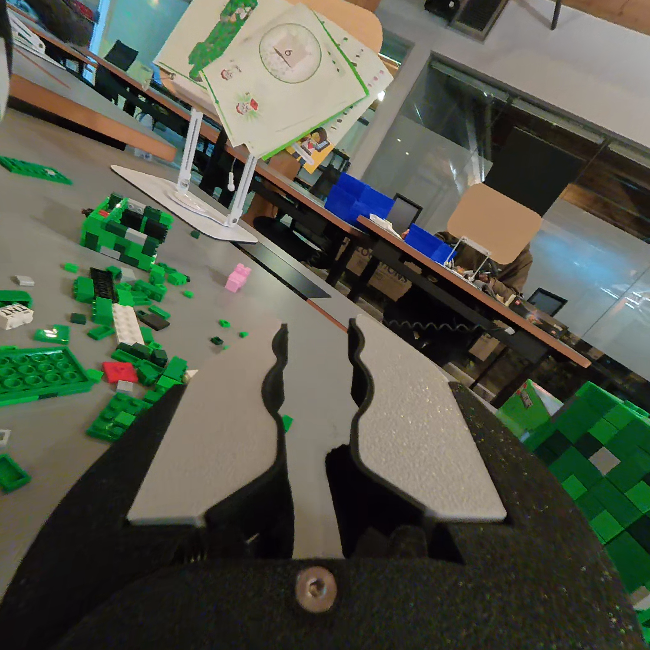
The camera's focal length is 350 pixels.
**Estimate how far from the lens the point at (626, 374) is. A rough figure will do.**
319 cm.

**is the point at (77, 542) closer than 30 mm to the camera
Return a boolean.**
False

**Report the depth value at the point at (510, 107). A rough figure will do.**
349 cm.

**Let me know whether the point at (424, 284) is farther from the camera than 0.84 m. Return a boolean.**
True

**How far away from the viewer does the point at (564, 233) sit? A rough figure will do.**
333 cm.

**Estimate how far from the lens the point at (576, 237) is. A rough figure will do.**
328 cm.

